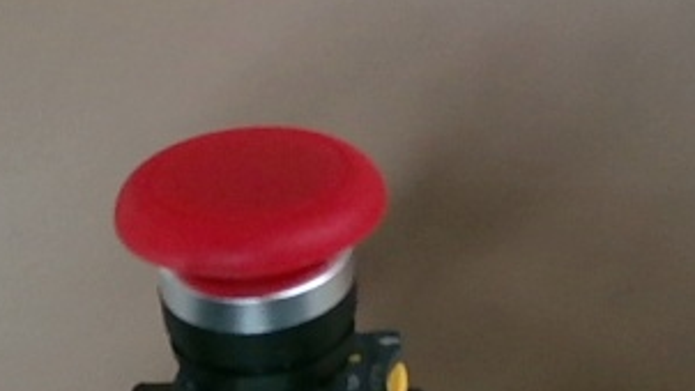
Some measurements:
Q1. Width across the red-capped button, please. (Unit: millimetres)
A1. 39 mm

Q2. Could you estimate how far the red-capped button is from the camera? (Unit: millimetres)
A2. 128 mm

